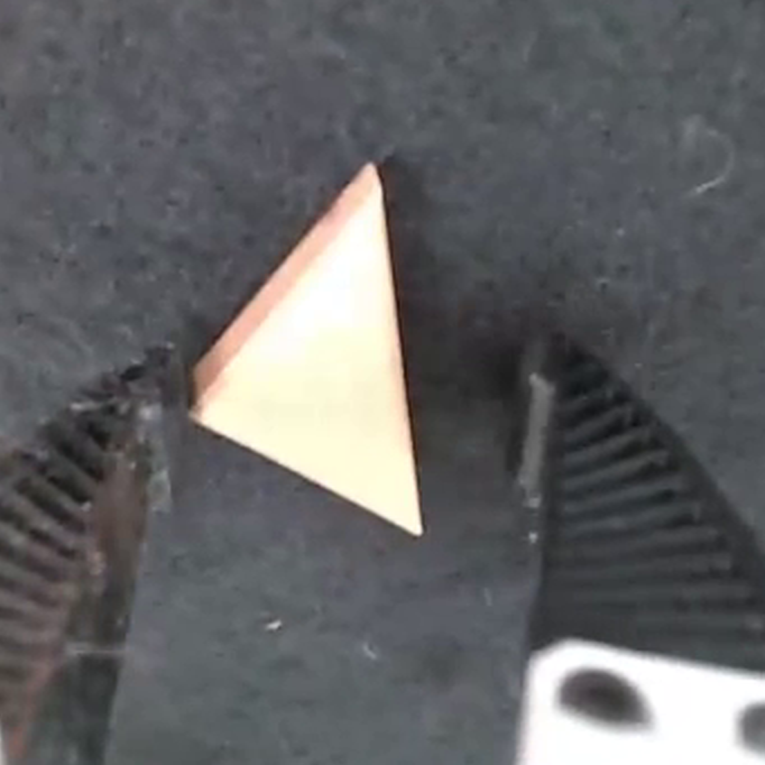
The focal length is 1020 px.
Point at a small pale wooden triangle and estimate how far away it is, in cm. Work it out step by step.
Position in the image: (324, 369)
Edge pixels: (193, 373), (401, 349)
Size in pixels = √((401 − 193)² + (373 − 349)²) = 209 px
Actual size ≈ 2.5 cm
Distance from the camera = focal length × actual size / size in pixels = 1020 × 2.5 / 209 = 12.2 cm
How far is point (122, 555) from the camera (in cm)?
10.1
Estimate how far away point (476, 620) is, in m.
0.14
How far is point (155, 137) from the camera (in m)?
0.11
